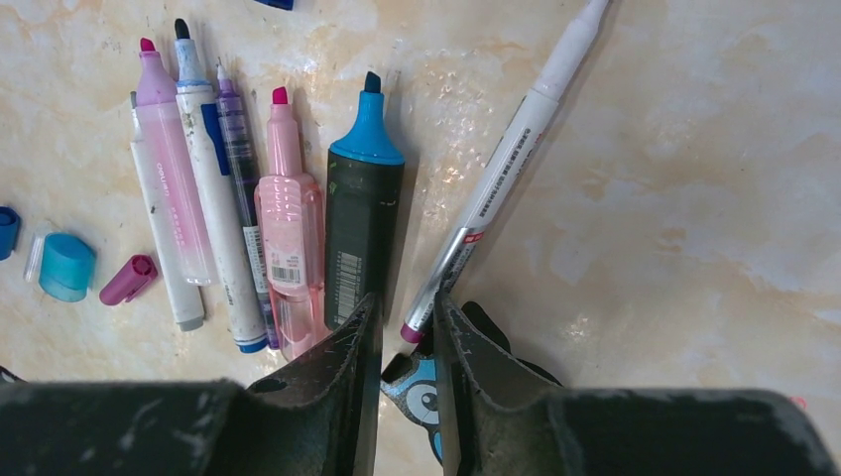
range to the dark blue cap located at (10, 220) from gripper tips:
25.3 centimetres
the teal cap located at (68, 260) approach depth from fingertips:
5.6 centimetres
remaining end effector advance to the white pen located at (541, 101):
3.3 centimetres
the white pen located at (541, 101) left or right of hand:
right
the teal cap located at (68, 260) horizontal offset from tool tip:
18.0 centimetres to the left
